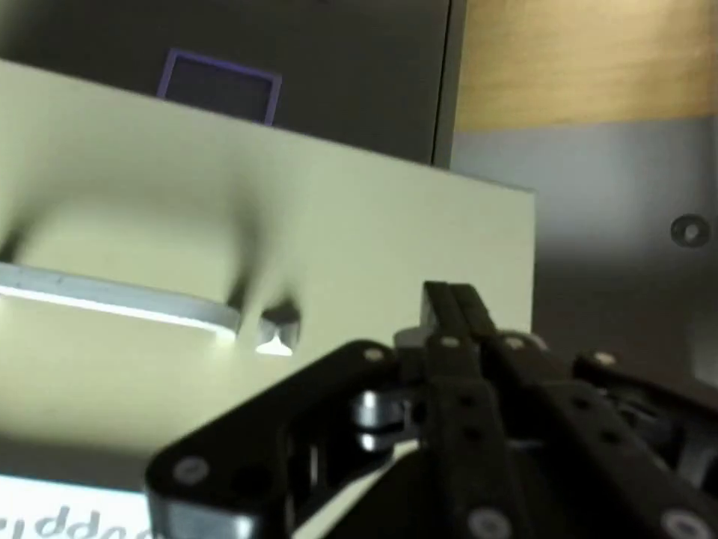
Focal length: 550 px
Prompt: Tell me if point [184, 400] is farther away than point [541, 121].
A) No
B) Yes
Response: A

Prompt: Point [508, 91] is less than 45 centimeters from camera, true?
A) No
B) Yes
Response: A

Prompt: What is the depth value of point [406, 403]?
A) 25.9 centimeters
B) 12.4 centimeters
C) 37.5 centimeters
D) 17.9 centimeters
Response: B

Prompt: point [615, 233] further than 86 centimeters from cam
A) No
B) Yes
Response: B

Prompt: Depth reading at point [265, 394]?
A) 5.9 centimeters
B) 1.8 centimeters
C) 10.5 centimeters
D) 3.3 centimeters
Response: C

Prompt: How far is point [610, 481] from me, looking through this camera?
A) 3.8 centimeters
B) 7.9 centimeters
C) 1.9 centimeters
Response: B

